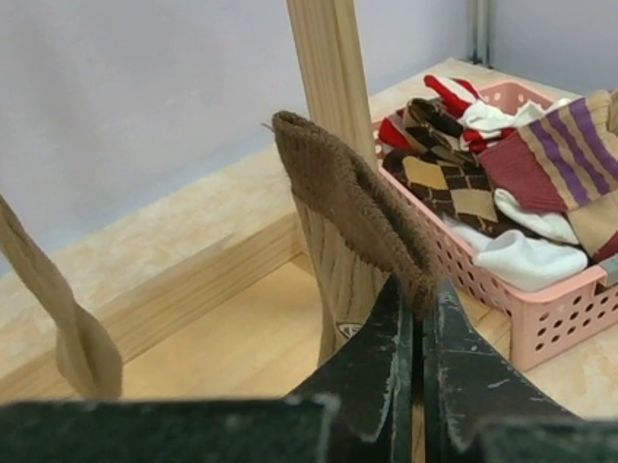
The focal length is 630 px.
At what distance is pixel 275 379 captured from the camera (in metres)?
0.473

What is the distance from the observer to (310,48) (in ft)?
1.317

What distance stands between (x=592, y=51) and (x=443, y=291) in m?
0.822

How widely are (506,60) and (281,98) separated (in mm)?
393

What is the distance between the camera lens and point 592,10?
0.787 meters

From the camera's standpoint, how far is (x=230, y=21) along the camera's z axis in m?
0.703

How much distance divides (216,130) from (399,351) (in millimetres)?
670

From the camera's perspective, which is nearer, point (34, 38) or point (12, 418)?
point (12, 418)

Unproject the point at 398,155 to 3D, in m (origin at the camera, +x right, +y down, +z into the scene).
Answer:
(0.081, -0.068, 0.560)

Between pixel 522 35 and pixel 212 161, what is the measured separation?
0.500 metres

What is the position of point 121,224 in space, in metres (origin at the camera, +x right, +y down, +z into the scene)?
(-0.185, -0.008, 0.680)

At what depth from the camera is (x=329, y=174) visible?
14.5 centimetres

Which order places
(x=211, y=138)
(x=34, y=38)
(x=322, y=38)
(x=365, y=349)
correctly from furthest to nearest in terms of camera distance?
(x=211, y=138)
(x=34, y=38)
(x=322, y=38)
(x=365, y=349)

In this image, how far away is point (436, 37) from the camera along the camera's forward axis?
90.8 centimetres

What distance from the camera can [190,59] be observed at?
27.33 inches

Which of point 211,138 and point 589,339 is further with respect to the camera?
point 211,138

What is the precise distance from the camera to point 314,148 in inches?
5.74

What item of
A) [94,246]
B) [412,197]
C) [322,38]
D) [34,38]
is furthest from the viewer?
[94,246]

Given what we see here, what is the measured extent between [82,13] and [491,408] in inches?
24.63

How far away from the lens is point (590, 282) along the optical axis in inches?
15.28

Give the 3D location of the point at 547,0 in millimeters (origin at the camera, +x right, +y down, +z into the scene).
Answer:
(335, -327, 839)

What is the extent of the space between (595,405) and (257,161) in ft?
1.535

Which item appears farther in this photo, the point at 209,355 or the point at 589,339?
the point at 209,355
